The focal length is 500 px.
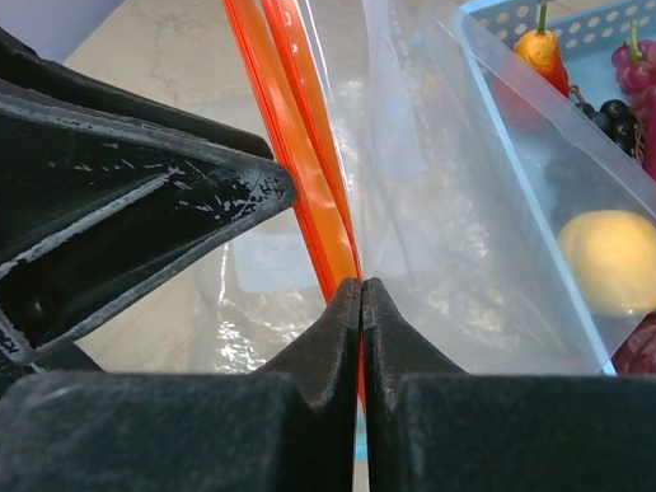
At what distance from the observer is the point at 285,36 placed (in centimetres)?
13.7

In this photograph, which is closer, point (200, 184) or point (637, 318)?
point (200, 184)

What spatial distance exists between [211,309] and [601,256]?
0.274 meters

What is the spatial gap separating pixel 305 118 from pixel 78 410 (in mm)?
115

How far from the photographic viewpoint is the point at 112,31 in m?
0.543

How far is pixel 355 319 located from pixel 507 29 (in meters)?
0.323

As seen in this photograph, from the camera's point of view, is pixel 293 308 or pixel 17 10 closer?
pixel 293 308

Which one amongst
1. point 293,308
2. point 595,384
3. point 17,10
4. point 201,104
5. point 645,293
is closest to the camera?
point 595,384

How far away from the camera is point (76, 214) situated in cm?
12.7

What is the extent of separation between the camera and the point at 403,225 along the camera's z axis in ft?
1.100

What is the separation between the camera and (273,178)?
0.142 metres

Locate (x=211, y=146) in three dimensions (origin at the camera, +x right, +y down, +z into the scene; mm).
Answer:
(-31, -26, 134)

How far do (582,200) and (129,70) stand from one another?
44.3cm

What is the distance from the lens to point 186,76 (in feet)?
1.611

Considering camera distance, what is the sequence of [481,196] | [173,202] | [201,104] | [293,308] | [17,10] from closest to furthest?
[173,202] < [481,196] < [293,308] < [201,104] < [17,10]

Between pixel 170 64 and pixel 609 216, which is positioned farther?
pixel 170 64

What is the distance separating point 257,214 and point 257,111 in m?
0.331

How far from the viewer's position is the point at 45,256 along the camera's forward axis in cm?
12.7

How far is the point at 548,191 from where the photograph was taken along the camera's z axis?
31.4 cm

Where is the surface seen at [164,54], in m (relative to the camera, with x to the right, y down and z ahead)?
(-0.164, -0.194, 0.510)

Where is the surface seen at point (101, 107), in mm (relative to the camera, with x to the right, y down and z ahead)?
(-70, -43, 159)

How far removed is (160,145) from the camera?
128 millimetres

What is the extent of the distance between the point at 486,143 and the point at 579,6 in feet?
0.626
